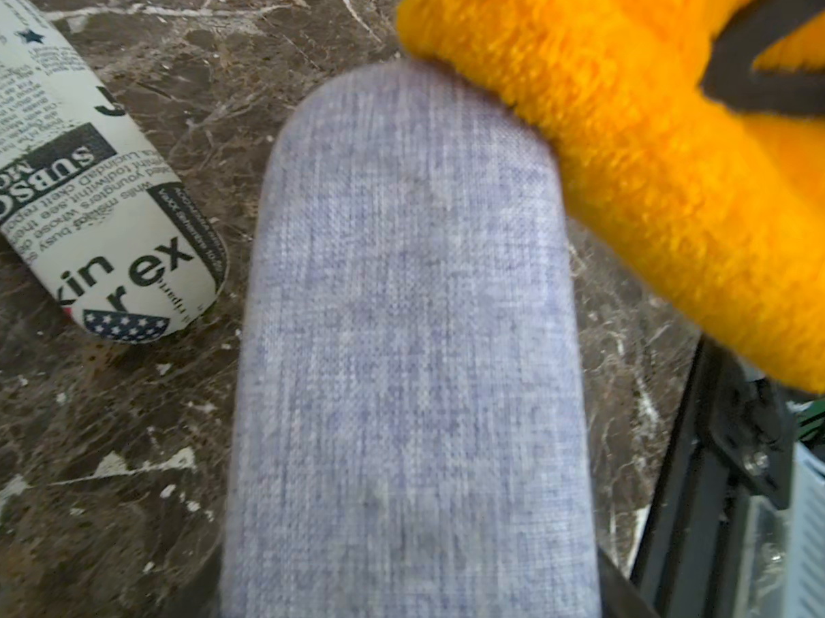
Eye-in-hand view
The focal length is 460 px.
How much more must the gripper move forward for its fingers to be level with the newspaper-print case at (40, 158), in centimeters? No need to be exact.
Roughly 10 cm
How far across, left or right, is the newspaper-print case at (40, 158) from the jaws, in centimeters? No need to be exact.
13 cm left
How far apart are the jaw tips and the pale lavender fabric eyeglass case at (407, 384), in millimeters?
Roughly 44 mm
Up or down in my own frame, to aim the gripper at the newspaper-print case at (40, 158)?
Up
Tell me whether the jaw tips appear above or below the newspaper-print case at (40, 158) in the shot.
Below
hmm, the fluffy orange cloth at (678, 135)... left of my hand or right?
Right
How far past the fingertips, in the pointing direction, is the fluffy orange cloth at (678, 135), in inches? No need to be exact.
Roughly 1 in
